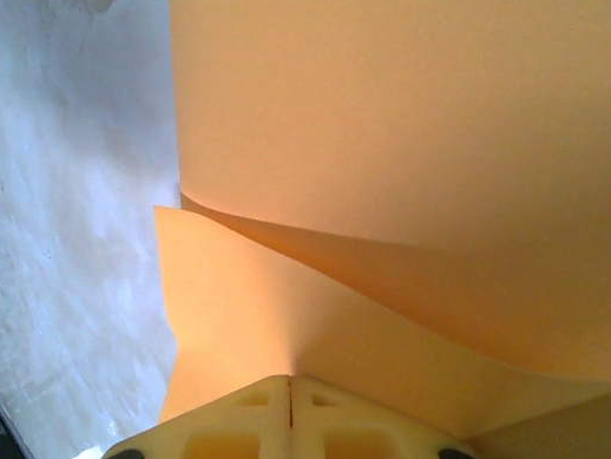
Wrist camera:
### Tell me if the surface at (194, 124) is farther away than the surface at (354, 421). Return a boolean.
True

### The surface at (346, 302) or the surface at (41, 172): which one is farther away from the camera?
The surface at (41, 172)

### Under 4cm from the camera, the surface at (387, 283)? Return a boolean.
False

